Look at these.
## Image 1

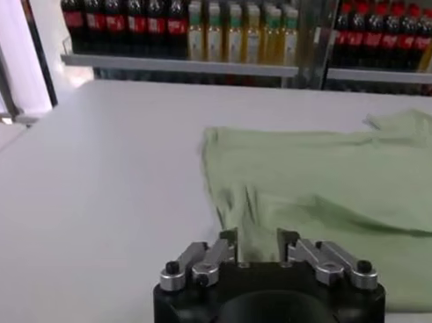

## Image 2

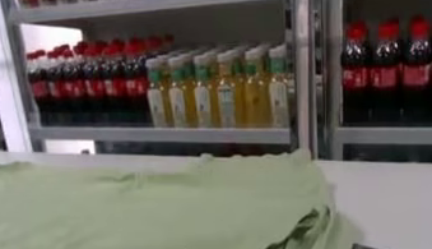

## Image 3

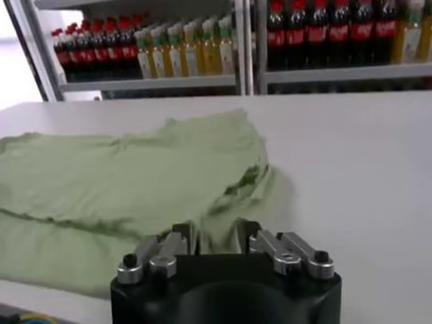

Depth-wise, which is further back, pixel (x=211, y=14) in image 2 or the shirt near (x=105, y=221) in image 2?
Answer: pixel (x=211, y=14) in image 2
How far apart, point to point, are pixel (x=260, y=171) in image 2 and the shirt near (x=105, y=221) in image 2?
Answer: 214 mm
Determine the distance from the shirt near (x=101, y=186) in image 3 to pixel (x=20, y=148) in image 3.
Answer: 290 mm
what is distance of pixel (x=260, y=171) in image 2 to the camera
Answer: 572 mm
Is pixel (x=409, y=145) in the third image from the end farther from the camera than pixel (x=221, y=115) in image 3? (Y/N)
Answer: N
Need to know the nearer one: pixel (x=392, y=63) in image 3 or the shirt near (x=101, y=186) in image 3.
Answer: the shirt near (x=101, y=186) in image 3
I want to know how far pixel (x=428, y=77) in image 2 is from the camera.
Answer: 938 mm
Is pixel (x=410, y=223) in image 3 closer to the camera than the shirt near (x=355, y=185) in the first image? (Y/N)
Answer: Y
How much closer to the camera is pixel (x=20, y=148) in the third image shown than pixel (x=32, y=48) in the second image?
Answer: 1618 mm
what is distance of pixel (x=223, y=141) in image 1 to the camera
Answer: 479 mm
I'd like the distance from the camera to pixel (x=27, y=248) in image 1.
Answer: 298 mm
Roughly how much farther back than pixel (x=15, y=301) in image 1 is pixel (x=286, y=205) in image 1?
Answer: 91 mm
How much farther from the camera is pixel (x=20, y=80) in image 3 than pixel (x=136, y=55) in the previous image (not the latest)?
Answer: 1017 mm
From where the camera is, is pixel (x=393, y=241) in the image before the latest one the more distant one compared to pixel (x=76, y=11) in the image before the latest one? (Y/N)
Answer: N
